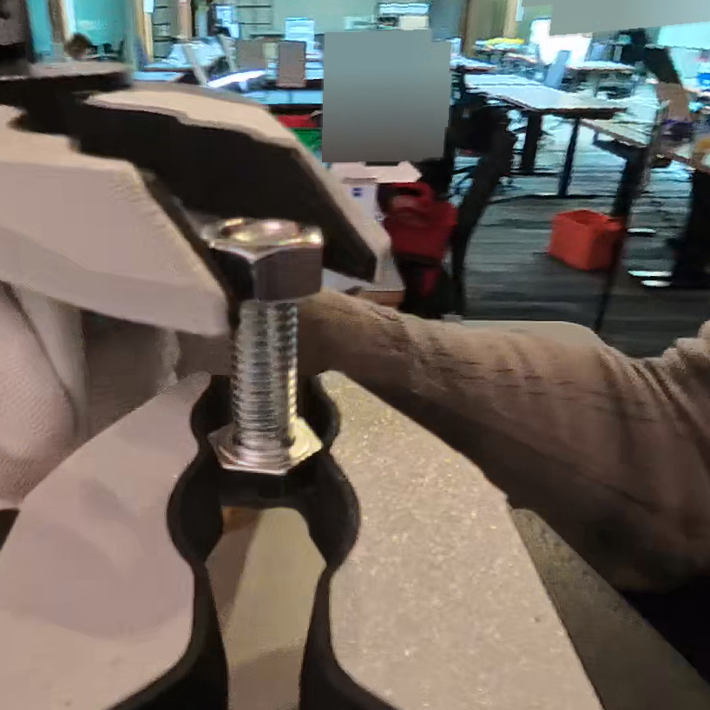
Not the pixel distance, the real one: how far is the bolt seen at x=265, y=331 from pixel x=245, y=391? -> About 1.0cm.
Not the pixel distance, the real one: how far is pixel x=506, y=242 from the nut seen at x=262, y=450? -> About 519.4cm.
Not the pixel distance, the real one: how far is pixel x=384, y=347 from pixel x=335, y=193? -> About 17.4cm.
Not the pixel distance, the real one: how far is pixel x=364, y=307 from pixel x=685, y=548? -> About 17.8cm.
